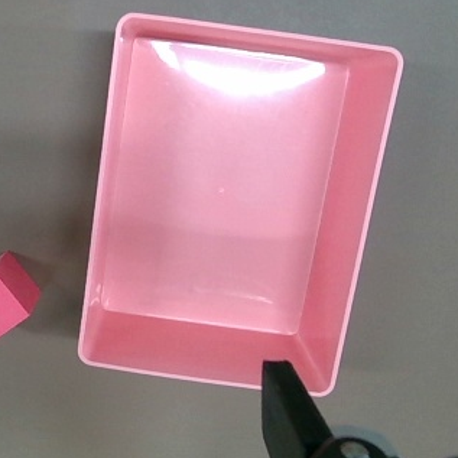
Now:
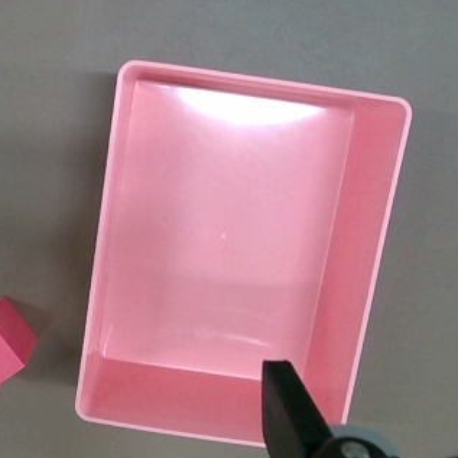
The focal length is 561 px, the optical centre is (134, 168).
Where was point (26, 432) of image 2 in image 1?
[32, 383]
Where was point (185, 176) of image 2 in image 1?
[184, 132]
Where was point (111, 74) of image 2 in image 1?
[110, 31]
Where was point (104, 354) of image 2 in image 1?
[105, 306]
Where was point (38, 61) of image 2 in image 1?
[39, 20]
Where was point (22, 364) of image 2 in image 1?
[27, 314]
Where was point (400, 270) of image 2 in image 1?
[394, 223]
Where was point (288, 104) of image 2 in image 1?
[284, 60]
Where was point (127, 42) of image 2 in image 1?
[126, 0]
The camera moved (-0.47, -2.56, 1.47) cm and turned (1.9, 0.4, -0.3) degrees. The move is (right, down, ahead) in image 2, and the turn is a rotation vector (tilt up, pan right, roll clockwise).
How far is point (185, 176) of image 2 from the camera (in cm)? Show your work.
Same point in image 1: (184, 132)
Lens distortion: small
Without the rotation = (184, 132) rotated by (-1.9, -0.4, 0.3) degrees = (180, 151)
Parallax in y = 151 - 176 = -25 px
Pixels from centre = 151 - 168 = -17 px
Depth = (focal length * move down - pixels from centre * move ahead) / parallax = (561 * (-2.56) - (-17) * 1.47) / (-25) = (-1436.16 - (-24.99)) / (-25) = -1411.17 / (-25) = 56.4 cm
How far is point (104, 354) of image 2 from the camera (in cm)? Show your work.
Same point in image 1: (105, 306)
Lens distortion: small
Without the rotation = (105, 306) rotated by (-1.9, -0.4, 0.3) degrees = (100, 326)
Parallax in y = 326 - 354 = -28 px
Pixels from centre = 326 - 168 = 158 px
Depth = (focal length * move down - pixels from centre * move ahead) / parallax = (561 * (-2.56) - 158 * 1.47) / (-28) = (-1436.16 - 232.26) / (-28) = -1668.42 / (-28) = 59.6 cm
